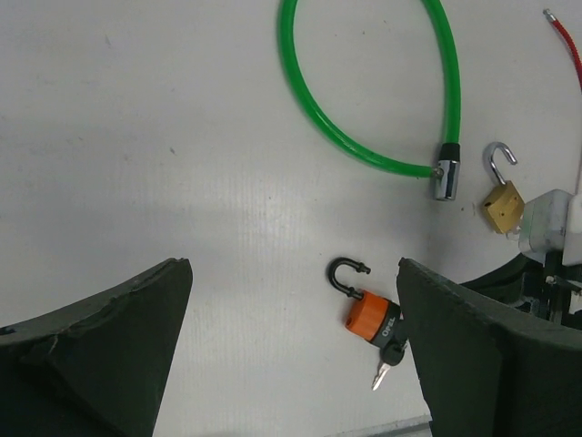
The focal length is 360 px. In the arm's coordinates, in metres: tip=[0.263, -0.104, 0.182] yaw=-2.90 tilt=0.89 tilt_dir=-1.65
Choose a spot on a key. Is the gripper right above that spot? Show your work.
Key: pixel (383, 369)
Spot straight below the gripper: (224, 235)
Error right in the image ≈ 0.163 m
Error up in the image ≈ -0.143 m
Image right, in the arm's axes = (cos(yaw), sin(yaw)) = (cos(-2.90), sin(-2.90)) = (-0.971, -0.239)
Image up, in the arm's axes = (-sin(yaw), cos(yaw)) = (0.239, -0.971)
Move = error right × image right + error up × image up = 0.163 × (-0.971, -0.239) + (-0.143) × (0.239, -0.971) = (-0.192, 0.100) m
New position = tip + move = (0.263, -0.104) + (-0.192, 0.100) = (0.071, -0.004) m
Distance to move = √((-0.192)² + 0.100²) = 0.216 m
Lined up (within 0.02 m)? 0.216 ≥ 0.02, so no
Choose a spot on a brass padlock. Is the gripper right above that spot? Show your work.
Brass padlock: pixel (504, 205)
Spot straight below the gripper: (224, 235)
Error right in the image ≈ 0.301 m
Error up in the image ≈ 0.027 m
Image right, in the arm's axes = (cos(yaw), sin(yaw)) = (cos(-2.90), sin(-2.90)) = (-0.971, -0.239)
Image up, in the arm's axes = (-sin(yaw), cos(yaw)) = (0.239, -0.971)
Move = error right × image right + error up × image up = 0.301 × (-0.971, -0.239) + 0.027 × (0.239, -0.971) = (-0.286, -0.098) m
New position = tip + move = (0.263, -0.104) + (-0.286, -0.098) = (-0.023, -0.202) m
Distance to move = √((-0.286)² + (-0.098)²) = 0.302 m
Lined up (within 0.02 m)? 0.302 ≥ 0.02, so no
